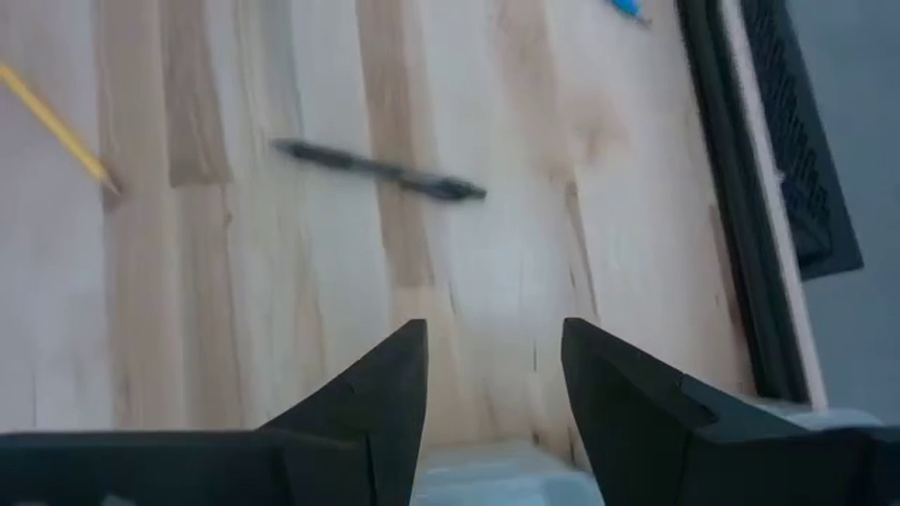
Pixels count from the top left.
1. how far should the hand go to the side and up or down to be in front of the yellow pencil
Report lengths in inches.
It needs 11.1 inches to the left and 1.8 inches up.
2. How far forward until the jaws are level with the yellow pencil? Report lengths in inches.
8.3 inches ahead.
